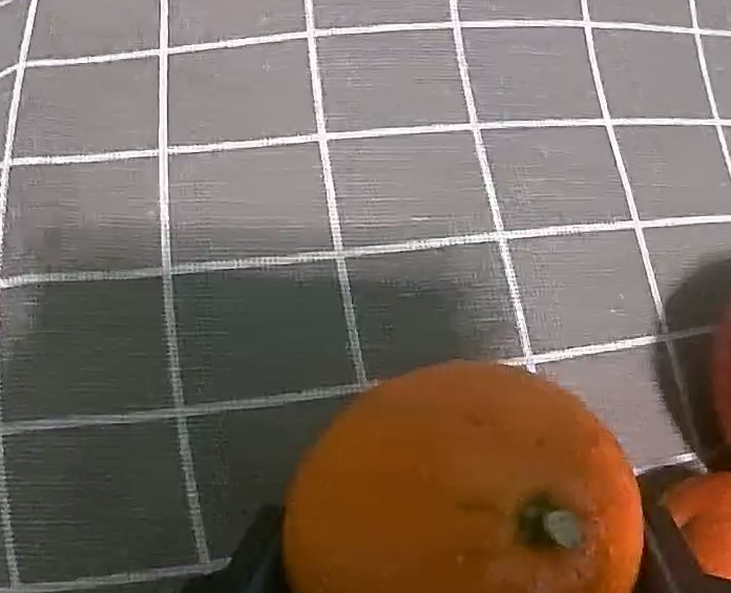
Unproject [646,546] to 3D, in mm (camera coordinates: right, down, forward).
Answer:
(45, 40, 91)

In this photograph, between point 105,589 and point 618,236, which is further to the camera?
point 618,236

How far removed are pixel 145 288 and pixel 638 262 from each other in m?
0.124

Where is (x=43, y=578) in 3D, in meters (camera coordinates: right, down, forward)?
(-0.067, 0.054, 0.110)

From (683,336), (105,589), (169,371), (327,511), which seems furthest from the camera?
(683,336)

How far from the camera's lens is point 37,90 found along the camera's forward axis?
150 millimetres

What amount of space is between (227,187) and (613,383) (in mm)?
106

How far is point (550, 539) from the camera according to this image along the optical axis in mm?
80

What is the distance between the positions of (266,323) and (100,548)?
61 mm

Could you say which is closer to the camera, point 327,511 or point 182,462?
point 327,511

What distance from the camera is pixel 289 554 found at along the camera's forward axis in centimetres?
9.4

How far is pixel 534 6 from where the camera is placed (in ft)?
0.564

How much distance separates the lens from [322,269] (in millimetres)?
150

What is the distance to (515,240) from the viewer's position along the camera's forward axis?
15.9cm

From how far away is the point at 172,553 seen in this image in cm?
11.9

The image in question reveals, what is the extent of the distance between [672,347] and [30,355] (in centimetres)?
15.5

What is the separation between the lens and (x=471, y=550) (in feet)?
0.261

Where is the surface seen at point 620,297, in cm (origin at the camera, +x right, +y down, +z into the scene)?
(6.5, 0.0, 15.7)

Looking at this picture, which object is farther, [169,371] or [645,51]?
[645,51]

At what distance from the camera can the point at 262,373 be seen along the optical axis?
139 millimetres

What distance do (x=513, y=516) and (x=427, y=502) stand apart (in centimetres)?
1.2

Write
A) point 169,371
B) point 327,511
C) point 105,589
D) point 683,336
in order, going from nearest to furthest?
point 327,511
point 105,589
point 169,371
point 683,336
